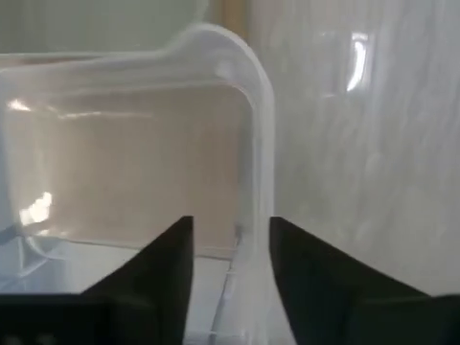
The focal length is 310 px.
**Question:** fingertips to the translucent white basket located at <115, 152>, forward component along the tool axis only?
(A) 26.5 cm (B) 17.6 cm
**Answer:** B

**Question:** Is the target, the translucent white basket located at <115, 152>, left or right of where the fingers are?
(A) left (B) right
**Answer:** A

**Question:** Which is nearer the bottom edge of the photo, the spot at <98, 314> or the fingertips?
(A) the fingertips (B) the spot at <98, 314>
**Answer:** B

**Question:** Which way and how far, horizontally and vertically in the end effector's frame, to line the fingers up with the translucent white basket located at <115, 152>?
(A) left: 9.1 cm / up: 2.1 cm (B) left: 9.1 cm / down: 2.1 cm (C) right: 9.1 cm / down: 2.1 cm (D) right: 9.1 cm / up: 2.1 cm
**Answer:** B

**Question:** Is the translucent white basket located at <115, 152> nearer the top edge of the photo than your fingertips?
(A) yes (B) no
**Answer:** A

